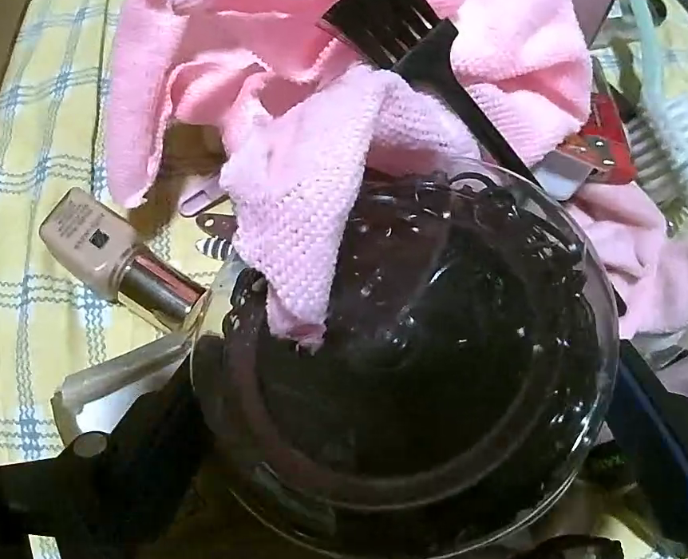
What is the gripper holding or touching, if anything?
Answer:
A round, clear container
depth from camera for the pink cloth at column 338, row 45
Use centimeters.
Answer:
10.6 cm
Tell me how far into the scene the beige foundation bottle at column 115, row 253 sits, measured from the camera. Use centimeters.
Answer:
13.9 cm
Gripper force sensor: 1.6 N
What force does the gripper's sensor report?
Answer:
The gripper force sensor reports 1.6 N.
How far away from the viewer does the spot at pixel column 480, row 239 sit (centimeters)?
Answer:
9.0 cm
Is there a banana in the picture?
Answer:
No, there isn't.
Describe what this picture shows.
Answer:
A round clear container with dark contents sits between two black gripper jaws, surrounded by a pink cloth, a black brush, a small beige bottle and other clutter on a yellow and blue checked fabric.
